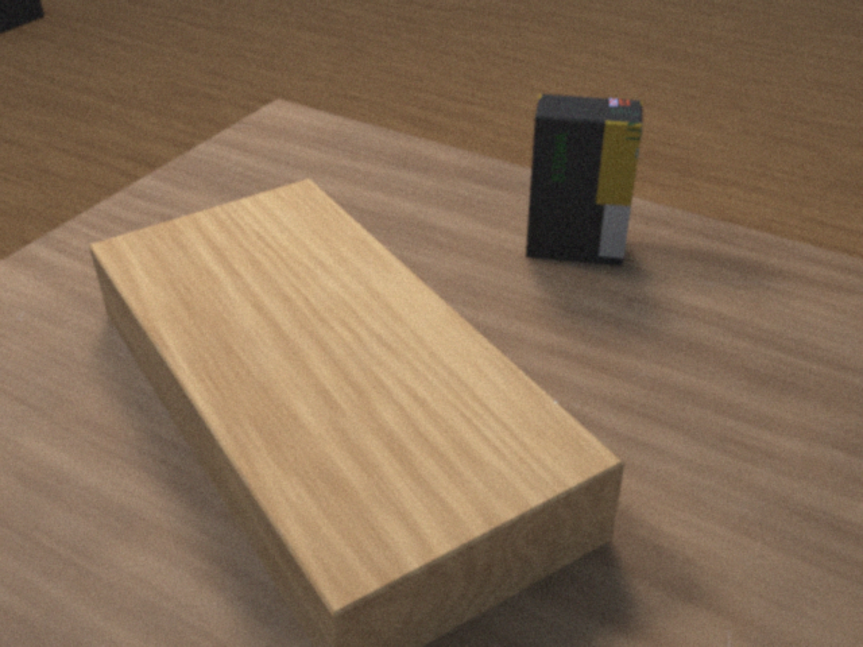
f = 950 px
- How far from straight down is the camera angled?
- roughly 52°
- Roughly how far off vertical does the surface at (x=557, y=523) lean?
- roughly 0°
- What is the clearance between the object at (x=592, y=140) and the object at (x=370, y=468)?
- roughly 6.8 cm
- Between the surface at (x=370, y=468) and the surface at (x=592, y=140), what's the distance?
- roughly 16.5 cm
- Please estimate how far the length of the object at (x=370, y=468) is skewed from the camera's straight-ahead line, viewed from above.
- roughly 33°
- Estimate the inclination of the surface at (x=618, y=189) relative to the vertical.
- roughly 0°
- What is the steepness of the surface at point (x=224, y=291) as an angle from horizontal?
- roughly 0°
